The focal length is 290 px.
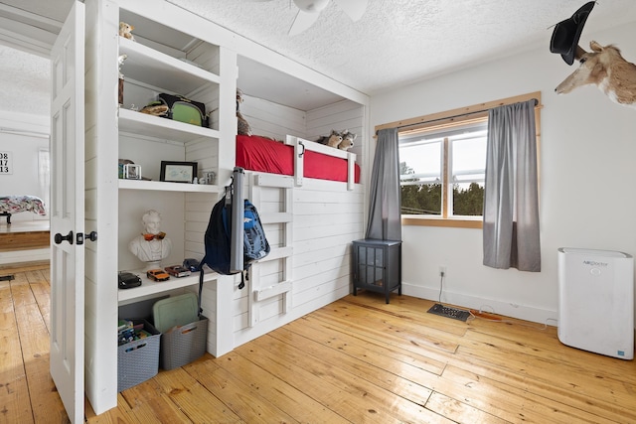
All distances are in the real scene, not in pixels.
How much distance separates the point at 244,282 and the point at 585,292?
8.37 feet

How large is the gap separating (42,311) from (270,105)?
3.27 m

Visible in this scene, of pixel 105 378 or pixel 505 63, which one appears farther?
pixel 505 63

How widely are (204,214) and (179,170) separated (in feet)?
1.22

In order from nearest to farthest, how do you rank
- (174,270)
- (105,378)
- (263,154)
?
(105,378)
(174,270)
(263,154)

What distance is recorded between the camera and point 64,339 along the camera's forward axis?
5.34ft

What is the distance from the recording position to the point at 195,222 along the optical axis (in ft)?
7.64

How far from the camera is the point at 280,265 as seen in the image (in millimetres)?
2656

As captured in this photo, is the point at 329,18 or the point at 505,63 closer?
the point at 329,18

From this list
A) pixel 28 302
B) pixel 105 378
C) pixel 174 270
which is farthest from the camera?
pixel 28 302

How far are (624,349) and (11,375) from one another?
409 cm

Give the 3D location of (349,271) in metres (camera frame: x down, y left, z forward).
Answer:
(0.72, -0.38, 3.55)

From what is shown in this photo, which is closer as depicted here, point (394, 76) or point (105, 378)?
point (105, 378)

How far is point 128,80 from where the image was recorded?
2188mm

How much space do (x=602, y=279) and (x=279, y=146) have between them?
2637mm

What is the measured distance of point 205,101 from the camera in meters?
2.24

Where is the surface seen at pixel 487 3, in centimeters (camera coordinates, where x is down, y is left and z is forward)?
(-144, -117, 202)

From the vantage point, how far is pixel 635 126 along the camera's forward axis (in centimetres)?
226

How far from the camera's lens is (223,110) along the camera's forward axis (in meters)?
2.14

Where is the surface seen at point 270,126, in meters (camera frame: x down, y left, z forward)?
(-1.09, 0.60, 3.75)

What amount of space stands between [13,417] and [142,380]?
570 mm

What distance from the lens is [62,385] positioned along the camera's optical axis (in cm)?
163

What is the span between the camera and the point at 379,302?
3.29 metres
